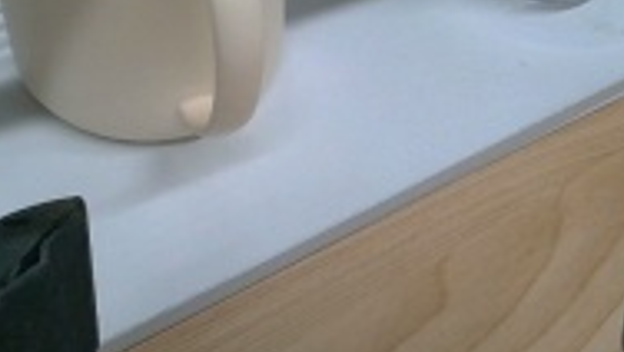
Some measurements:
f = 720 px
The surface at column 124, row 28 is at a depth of 17.8 centimetres.
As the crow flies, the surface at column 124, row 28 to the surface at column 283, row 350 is 9.6 centimetres.
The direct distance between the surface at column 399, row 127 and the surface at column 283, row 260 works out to 6.2 centimetres.
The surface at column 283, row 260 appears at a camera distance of 20.5 centimetres.
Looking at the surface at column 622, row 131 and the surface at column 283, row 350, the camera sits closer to the surface at column 283, row 350.
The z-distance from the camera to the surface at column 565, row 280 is 22.5 centimetres.
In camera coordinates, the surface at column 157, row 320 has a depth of 18.7 centimetres.
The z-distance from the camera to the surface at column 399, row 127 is 23.6 centimetres.
